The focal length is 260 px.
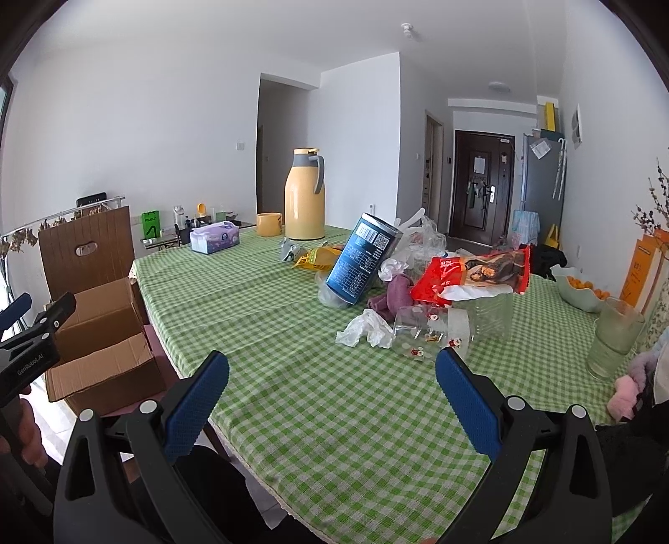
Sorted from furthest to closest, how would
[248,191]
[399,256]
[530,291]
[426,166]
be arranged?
[426,166], [248,191], [530,291], [399,256]

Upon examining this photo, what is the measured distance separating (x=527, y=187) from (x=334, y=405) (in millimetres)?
3206

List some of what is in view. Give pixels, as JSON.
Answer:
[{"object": "bowl", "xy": [579, 299]}]

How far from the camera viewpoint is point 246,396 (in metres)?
0.234

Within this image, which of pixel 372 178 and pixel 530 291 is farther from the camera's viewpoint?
pixel 372 178

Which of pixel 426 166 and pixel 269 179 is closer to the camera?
pixel 426 166

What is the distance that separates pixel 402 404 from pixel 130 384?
1.901 ft

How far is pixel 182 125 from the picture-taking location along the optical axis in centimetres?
202.9

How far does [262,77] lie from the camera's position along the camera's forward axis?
2.579 metres

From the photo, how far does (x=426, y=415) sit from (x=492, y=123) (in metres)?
5.209

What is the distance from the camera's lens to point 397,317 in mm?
310

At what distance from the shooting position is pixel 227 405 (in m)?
0.219

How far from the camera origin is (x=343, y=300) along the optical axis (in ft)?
1.372

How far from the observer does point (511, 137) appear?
3.284m

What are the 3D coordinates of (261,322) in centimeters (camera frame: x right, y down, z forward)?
(-10.5, 6.7, 36.8)

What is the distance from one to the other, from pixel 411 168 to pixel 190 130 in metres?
2.717

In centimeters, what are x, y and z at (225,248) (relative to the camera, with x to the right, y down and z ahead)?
(-33.2, -8.8, 74.7)

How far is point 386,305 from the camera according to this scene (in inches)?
15.09
